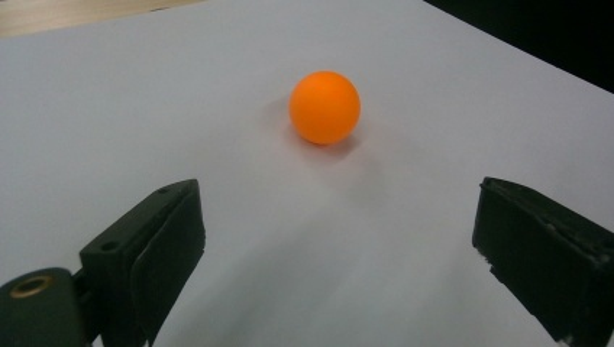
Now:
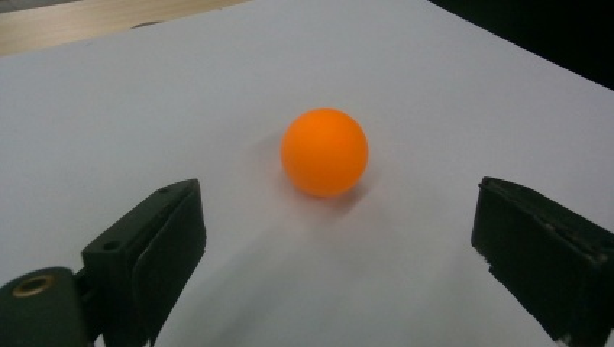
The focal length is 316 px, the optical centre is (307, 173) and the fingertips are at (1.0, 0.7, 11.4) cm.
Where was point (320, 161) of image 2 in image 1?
[322, 111]
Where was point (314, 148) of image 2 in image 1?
[317, 102]
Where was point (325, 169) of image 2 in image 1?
[326, 119]
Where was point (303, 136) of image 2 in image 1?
[306, 95]
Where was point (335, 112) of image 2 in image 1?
[333, 73]
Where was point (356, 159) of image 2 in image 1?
[351, 113]
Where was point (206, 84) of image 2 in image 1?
[215, 60]
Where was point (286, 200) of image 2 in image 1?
[292, 150]
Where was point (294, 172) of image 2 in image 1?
[300, 124]
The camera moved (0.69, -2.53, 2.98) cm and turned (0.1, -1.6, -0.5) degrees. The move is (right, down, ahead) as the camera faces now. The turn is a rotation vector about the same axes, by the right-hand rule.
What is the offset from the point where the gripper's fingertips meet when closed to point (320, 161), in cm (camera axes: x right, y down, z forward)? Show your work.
Match in image 1: (322, 111)
Lens distortion: small
With the camera's turn undone = (322, 111) rotated by (-0.1, 1.6, 0.5) degrees = (331, 112)
Disparity in y = 112 - 161 = -49 px
Pixels from centre = 112 - 173 = -61 px
Depth = (focal length · move down - pixels from centre · move ahead) / disparity = (316 · (-2.53) - (-61) · 2.98) / (-49) = (-799.48 - (-181.78)) / (-49) = -617.7 / (-49) = 12.6 cm
Right of the camera = (x - centre x) · depth / focal length = (320 - 307) · 12.6 / 316 = 0.5 cm
Down from the camera = (y - centre y) · depth / focal length = (161 - 173) · 12.6 / 316 = -0.5 cm
Offset = (right, down, depth) - fingertips = (0.5, -0.5, 12.6) - (1.0, 0.7, 11.4) = (-0.5, -1.2, 1.2) cm
Between the fingers? no
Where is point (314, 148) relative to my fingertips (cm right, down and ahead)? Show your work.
Match in image 1: (317, 102)
Lens distortion: small
With the camera's turn undone = (317, 102) rotated by (-0.1, 1.6, 0.5) degrees = (326, 103)
Disparity in y = 103 - 148 = -45 px
Pixels from centre = 103 - 173 = -70 px
Depth = (focal length · move down - pixels from centre · move ahead) / disparity = (316 · (-2.53) - (-70) · 2.98) / (-45) = (-799.48 - (-208.6)) / (-45) = -590.88 / (-45) = 13.1 cm
Right of the camera = (x - centre x) · depth / focal length = (314 - 307) · 13.1 / 316 = 0.3 cm
Down from the camera = (y - centre y) · depth / focal length = (148 - 173) · 13.1 / 316 = -1.0 cm
Offset = (right, down, depth) - fingertips = (0.3, -1.0, 13.1) - (1.0, 0.7, 11.4) = (-0.7, -1.7, 1.7) cm
Between the fingers? no
